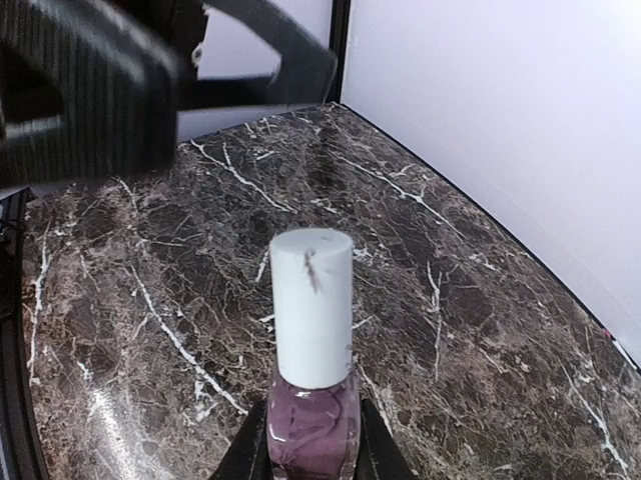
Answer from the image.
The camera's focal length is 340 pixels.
Operator: Tell me the width of the cap in the real world. Measure in centimetres.
Robot: about 1.5 cm
Operator: Please tell me the depth of the bottle as seen from the camera. Measure in centimetres.
Robot: about 6.7 cm
